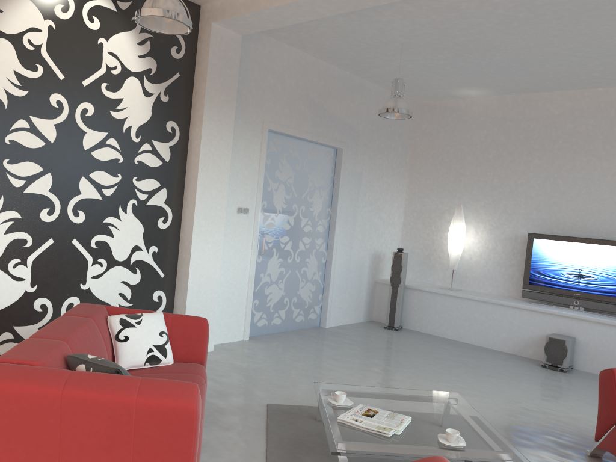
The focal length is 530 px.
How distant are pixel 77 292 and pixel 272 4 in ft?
9.96

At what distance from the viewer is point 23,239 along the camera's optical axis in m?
4.27

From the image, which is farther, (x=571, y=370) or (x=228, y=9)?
(x=571, y=370)

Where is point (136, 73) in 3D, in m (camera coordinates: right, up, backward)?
(-1.57, 1.44, -4.88)

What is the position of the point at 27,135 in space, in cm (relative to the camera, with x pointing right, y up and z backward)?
(-222, 76, -423)

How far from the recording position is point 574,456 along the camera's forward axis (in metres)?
3.75

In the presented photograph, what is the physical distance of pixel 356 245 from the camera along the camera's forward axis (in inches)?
304

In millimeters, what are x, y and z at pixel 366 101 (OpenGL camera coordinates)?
(836, 1848, -7605)

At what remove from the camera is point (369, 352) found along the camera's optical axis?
621cm

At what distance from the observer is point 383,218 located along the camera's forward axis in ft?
26.9

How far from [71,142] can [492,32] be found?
4099 millimetres

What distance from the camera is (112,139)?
4766 millimetres

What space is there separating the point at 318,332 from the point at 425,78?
368 centimetres

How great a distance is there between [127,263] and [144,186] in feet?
2.43

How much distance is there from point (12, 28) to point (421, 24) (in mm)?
3621

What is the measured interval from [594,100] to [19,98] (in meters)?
6.58

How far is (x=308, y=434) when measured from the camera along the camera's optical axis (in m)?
3.67

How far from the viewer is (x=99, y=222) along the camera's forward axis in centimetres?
474

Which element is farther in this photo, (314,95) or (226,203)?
(314,95)

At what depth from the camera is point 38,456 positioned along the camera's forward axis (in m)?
2.30

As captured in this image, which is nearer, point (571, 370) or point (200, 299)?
point (200, 299)

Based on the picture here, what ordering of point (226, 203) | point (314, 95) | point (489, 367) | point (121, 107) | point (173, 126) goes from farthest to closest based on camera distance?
point (314, 95)
point (489, 367)
point (226, 203)
point (173, 126)
point (121, 107)

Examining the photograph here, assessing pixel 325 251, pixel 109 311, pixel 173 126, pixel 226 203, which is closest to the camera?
pixel 109 311
